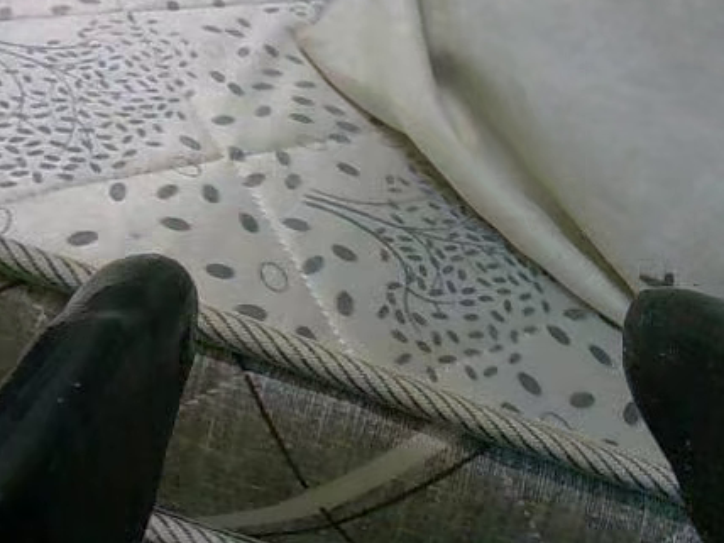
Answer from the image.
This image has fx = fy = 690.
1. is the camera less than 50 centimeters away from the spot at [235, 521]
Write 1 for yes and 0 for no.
1
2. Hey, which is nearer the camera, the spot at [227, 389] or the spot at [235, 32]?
The spot at [227, 389]
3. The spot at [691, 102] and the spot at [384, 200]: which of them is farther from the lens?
The spot at [384, 200]
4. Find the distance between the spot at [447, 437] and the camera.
Roughly 20 centimeters
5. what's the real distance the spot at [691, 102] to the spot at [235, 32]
Roughly 20 centimeters
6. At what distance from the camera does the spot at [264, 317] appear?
Roughly 21 centimeters
